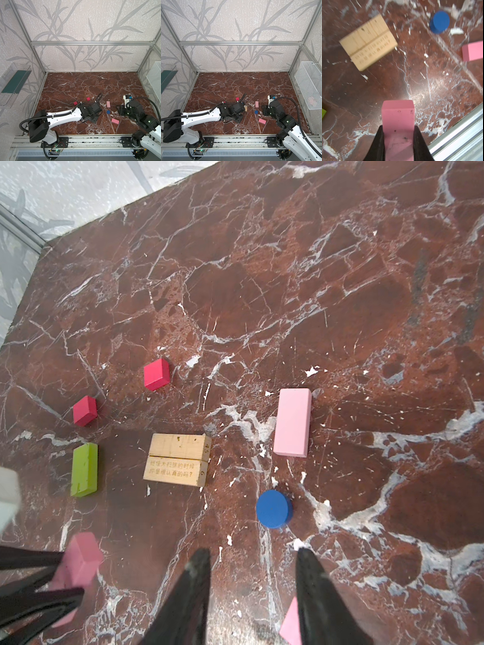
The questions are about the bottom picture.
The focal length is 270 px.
hey which is further back, the pale pink bar seen at <292, 421> or the lime-green bar seen at <84, 470>
the lime-green bar
Is the blue disc seen at <274, 508> more than 16mm in width? Reply YES or NO.
YES
